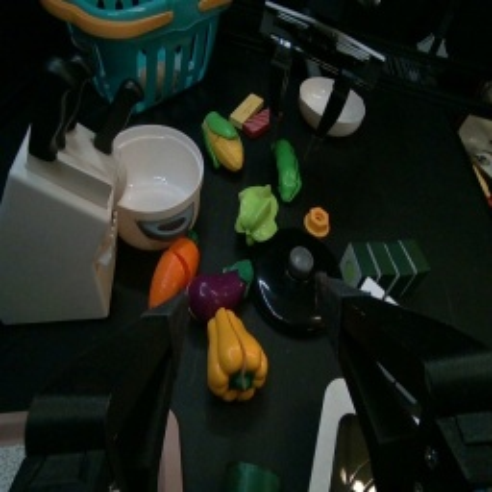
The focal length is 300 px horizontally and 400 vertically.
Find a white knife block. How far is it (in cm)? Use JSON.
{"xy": [58, 225], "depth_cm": 21.6}
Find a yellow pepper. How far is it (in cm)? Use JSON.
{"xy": [239, 364], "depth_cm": 24.0}
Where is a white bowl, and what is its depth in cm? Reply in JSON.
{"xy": [316, 93], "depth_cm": 55.8}
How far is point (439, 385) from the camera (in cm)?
7.1
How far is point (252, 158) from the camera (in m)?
0.45
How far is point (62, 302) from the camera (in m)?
0.27
